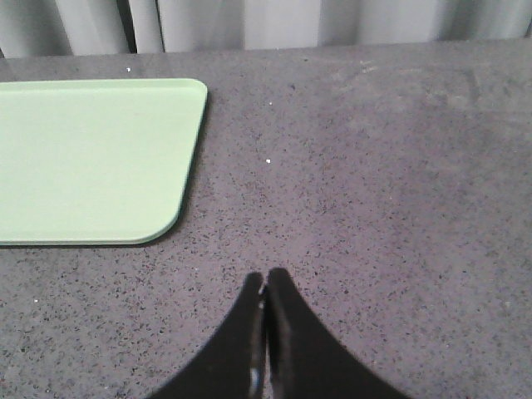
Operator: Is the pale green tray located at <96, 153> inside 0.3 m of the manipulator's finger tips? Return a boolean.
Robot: false
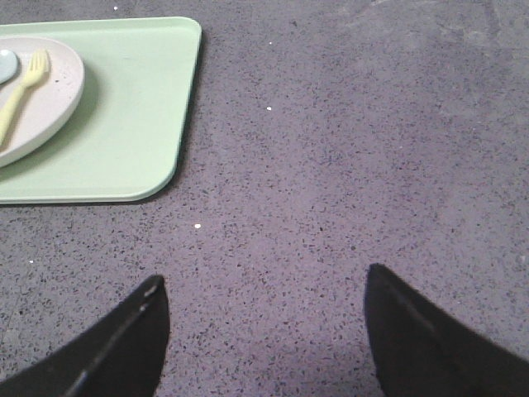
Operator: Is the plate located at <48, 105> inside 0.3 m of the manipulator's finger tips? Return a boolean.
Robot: false
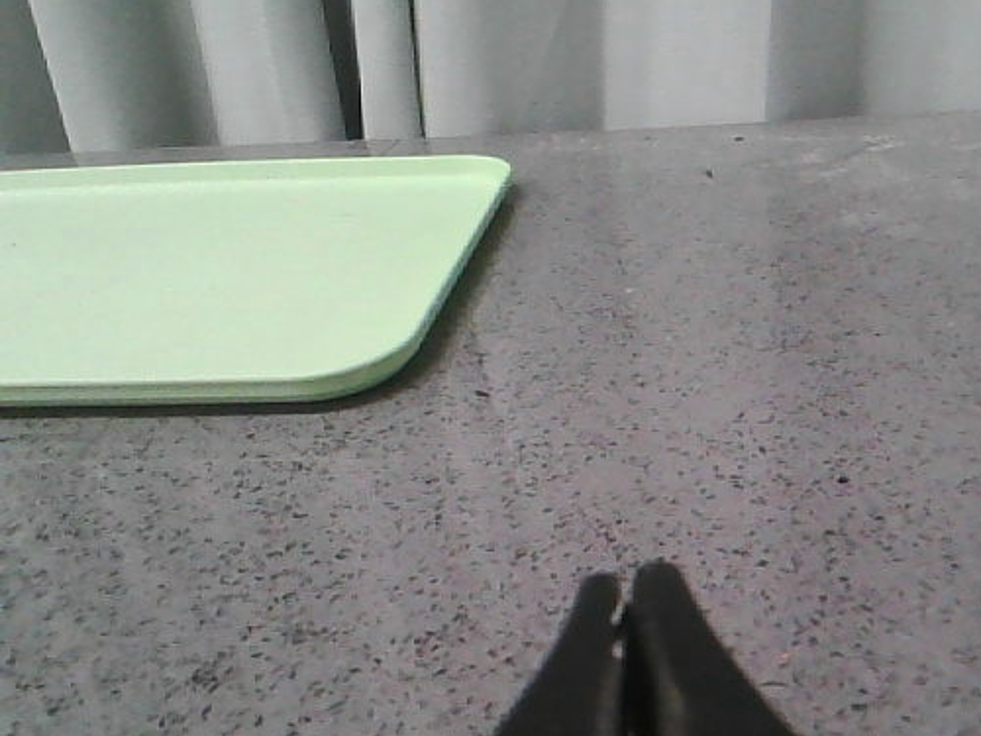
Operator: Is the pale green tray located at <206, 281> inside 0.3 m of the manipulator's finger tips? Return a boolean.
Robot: false
